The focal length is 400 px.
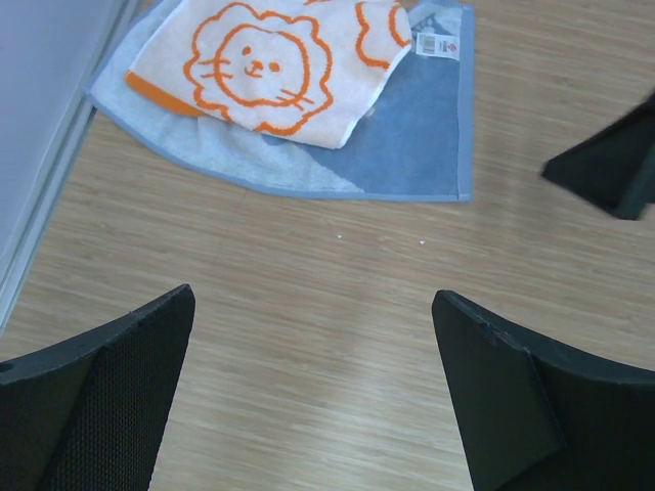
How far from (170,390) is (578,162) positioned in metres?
0.272

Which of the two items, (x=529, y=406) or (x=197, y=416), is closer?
(x=529, y=406)

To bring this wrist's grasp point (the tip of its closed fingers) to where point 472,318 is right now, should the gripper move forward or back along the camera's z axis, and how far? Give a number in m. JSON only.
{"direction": "back", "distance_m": 0.035}

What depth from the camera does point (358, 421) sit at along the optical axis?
14.00 inches

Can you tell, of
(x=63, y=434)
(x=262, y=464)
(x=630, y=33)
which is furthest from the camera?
(x=630, y=33)

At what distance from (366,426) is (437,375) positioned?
0.078 meters

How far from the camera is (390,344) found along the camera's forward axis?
0.372 metres

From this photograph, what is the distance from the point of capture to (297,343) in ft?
1.213

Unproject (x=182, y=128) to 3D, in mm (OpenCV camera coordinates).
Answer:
(-148, -121, 405)

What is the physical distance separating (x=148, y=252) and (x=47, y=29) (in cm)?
25.3

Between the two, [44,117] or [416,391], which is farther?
[44,117]

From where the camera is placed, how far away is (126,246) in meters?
0.386

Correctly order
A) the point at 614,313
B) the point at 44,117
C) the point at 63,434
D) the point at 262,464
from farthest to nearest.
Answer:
the point at 44,117
the point at 614,313
the point at 262,464
the point at 63,434

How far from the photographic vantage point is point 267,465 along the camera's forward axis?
1.132 feet

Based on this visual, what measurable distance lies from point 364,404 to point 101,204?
0.318 metres

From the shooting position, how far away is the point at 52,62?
420 mm

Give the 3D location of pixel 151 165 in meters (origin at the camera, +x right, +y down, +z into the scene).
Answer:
(-0.179, -0.084, 0.406)

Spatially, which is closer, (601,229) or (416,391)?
(416,391)

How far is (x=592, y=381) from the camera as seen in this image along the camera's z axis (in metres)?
0.065

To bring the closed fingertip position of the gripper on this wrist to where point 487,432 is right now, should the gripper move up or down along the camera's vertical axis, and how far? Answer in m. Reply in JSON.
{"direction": "down", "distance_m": 0.030}

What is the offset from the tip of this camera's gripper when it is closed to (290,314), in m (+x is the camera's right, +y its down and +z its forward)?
(-0.032, 0.044, 0.226)

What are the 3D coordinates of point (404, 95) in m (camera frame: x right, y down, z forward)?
(0.081, -0.163, 0.428)

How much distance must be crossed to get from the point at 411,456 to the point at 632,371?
0.320m

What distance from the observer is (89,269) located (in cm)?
37.9

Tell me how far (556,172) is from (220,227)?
290mm

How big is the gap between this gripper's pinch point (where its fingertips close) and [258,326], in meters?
0.238

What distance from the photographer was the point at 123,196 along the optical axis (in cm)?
39.7
